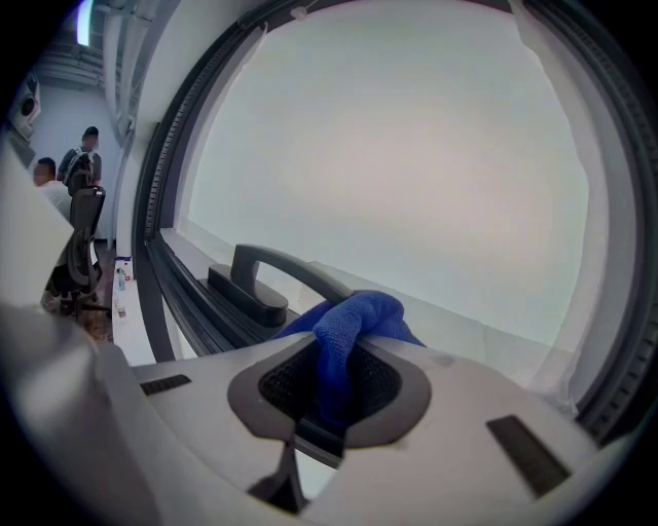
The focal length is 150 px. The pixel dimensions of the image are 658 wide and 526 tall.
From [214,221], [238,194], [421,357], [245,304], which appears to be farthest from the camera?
[214,221]

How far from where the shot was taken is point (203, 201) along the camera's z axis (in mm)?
238

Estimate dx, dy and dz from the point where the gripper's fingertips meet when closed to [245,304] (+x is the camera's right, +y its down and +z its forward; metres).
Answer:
(-0.073, -0.011, 0.024)

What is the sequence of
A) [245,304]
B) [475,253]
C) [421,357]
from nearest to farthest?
[421,357], [475,253], [245,304]

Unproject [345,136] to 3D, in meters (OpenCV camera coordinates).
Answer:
(0.013, -0.115, 0.123)

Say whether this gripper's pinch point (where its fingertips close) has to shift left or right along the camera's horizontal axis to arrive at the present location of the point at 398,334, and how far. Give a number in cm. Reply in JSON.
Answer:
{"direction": "right", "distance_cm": 5.3}

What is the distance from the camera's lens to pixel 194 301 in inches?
5.46

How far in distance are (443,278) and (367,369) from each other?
3.29 inches

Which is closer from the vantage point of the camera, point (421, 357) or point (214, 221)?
point (421, 357)

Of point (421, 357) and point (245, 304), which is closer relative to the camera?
point (421, 357)

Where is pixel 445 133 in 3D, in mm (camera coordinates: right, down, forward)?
(94, -104, 89)

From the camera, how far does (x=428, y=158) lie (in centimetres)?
9.8

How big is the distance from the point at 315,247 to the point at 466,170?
0.471 ft

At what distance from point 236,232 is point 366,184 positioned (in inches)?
6.84

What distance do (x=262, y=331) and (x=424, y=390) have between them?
0.402 feet

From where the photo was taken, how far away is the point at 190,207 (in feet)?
0.871

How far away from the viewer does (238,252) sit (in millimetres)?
135

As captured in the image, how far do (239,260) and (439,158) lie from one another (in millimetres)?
196

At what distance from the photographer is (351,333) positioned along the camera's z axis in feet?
0.285

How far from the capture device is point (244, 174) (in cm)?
18.1

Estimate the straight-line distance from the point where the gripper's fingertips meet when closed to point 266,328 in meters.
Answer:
0.053

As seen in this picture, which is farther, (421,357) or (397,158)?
(397,158)

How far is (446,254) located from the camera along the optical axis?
100 millimetres

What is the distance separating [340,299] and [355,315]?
0.065 ft

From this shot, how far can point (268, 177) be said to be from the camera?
162 mm

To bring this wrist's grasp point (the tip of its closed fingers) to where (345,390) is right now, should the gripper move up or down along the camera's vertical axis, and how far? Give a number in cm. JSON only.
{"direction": "down", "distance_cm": 3.2}

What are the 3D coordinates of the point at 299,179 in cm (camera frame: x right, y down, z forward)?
(-3.2, -8.1, 14.5)
